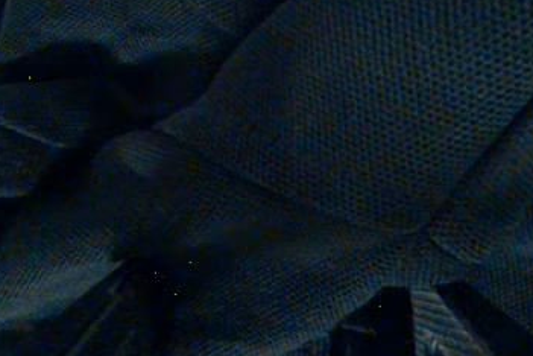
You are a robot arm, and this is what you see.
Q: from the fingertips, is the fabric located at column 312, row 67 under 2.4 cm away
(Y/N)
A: N.
